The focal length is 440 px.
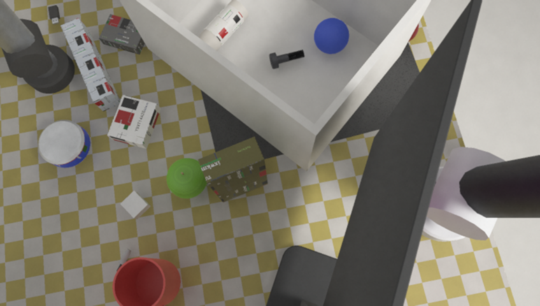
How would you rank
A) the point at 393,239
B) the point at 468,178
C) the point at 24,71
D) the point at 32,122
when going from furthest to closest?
the point at 32,122
the point at 24,71
the point at 468,178
the point at 393,239

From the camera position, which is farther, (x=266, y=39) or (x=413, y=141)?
(x=266, y=39)

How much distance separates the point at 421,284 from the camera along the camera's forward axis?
747mm

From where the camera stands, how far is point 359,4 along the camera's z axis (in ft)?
2.606

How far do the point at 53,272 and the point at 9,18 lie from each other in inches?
16.81

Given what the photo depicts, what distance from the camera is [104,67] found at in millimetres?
848

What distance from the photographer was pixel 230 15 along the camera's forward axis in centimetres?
83.6

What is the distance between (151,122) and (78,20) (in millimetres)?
250

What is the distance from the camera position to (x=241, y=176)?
662 mm

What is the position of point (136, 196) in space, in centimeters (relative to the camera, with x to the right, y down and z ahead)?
(-23.8, 7.7, 77.8)

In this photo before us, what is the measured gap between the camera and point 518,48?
6.042 feet

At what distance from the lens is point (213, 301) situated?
2.451ft

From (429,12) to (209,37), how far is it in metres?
1.397

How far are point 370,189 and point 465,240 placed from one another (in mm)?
314

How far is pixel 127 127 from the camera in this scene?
802 millimetres

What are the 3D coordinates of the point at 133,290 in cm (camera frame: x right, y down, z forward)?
(-23.0, 23.1, 73.4)

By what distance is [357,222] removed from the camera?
579 mm

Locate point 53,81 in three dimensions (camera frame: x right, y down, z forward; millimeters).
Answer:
(-409, -134, 823)

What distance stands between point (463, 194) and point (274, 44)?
0.455 metres

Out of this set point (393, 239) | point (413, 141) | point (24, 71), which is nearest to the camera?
point (393, 239)

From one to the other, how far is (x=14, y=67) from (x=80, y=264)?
1.172ft

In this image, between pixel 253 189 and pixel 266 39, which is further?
pixel 266 39
